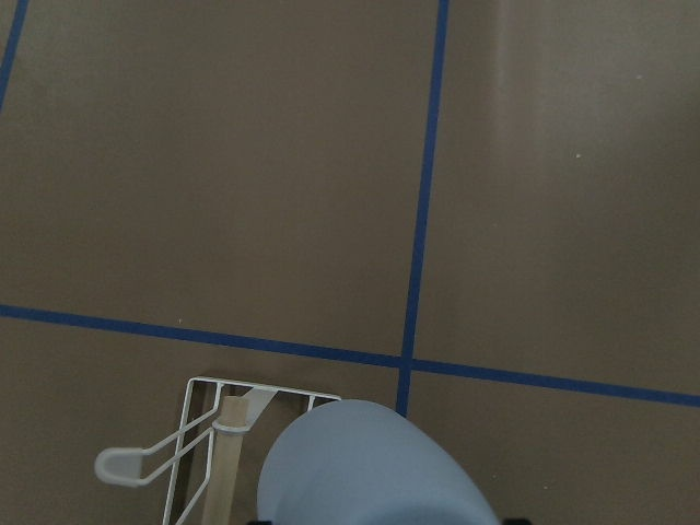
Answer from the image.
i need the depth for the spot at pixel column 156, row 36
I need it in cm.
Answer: 46.0 centimetres
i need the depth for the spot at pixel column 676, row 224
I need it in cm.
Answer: 44.1 centimetres
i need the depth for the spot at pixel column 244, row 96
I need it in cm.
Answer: 45.4 centimetres
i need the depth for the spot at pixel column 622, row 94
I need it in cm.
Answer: 45.4 centimetres
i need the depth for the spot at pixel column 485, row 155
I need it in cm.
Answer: 44.7 centimetres
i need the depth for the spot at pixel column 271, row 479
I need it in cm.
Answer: 19.2 centimetres
